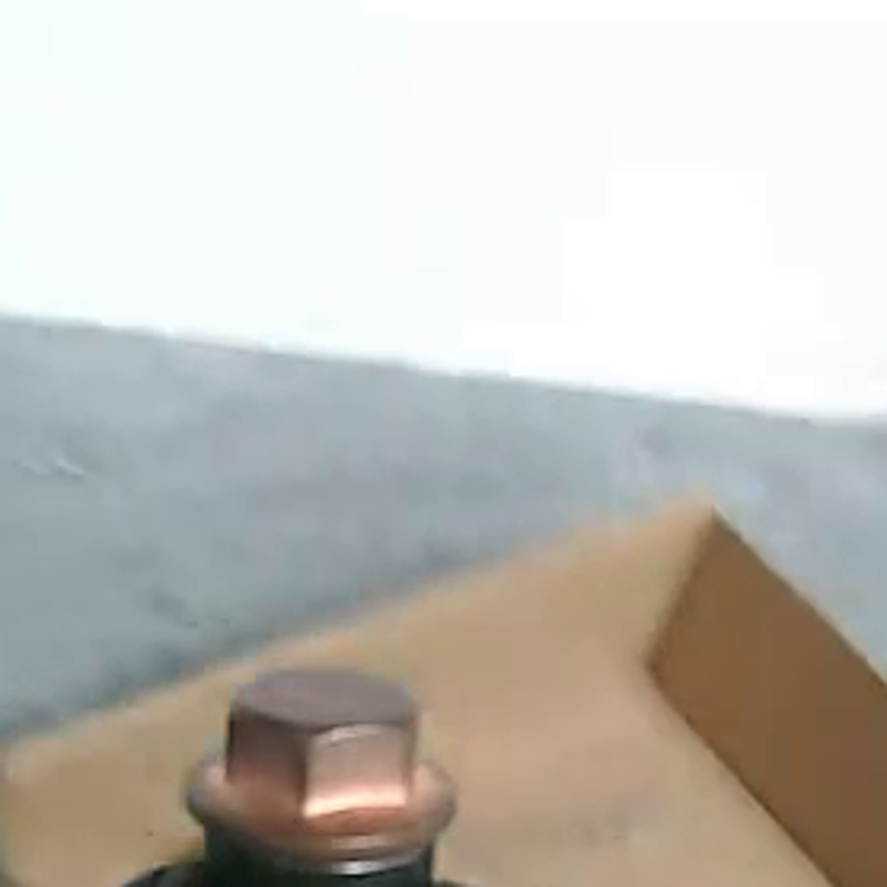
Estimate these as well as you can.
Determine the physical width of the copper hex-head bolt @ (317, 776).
It's about 1.8 centimetres across.
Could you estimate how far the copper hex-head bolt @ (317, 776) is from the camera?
I'd estimate 10.1 centimetres.
